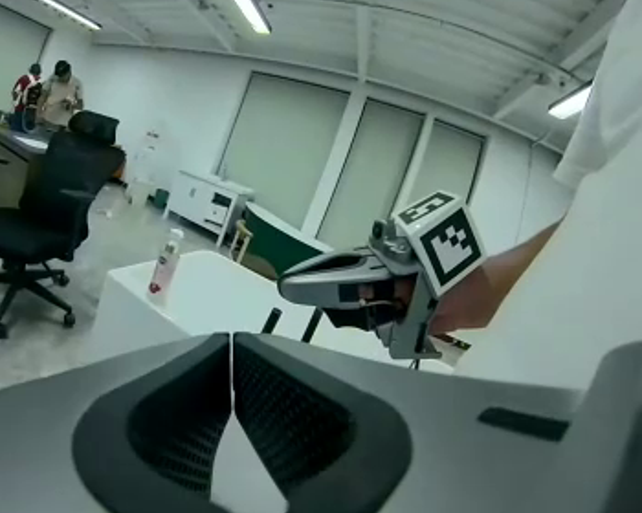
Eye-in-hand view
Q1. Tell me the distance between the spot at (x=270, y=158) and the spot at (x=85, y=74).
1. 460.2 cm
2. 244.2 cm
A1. 1

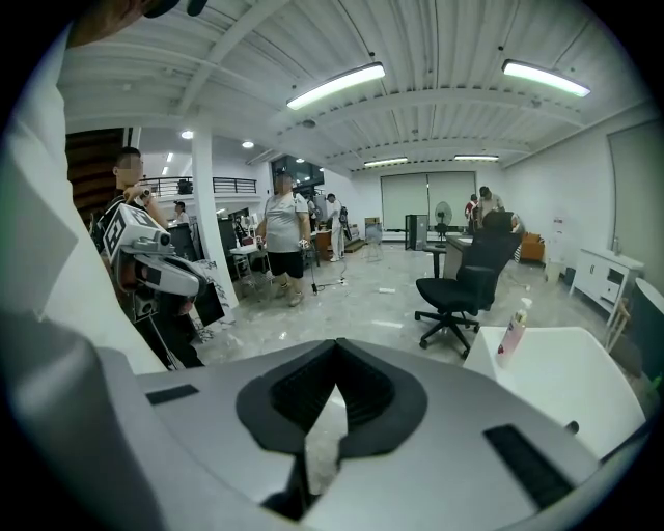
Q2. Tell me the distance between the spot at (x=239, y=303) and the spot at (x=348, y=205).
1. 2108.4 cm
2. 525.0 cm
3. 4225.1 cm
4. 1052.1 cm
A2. 2

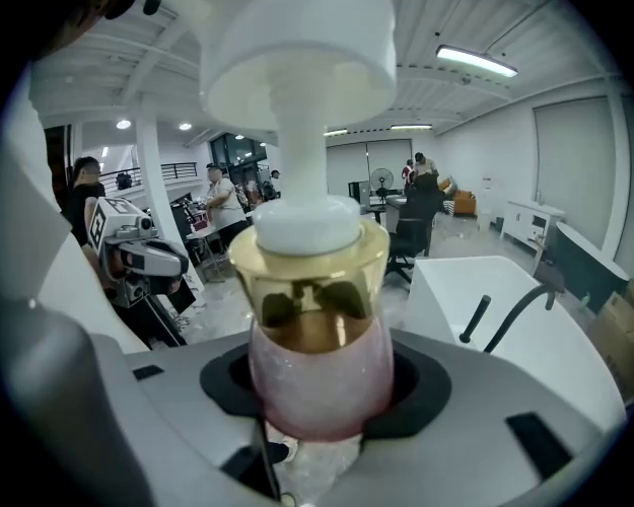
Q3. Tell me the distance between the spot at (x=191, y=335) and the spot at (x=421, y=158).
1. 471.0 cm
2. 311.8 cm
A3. 1

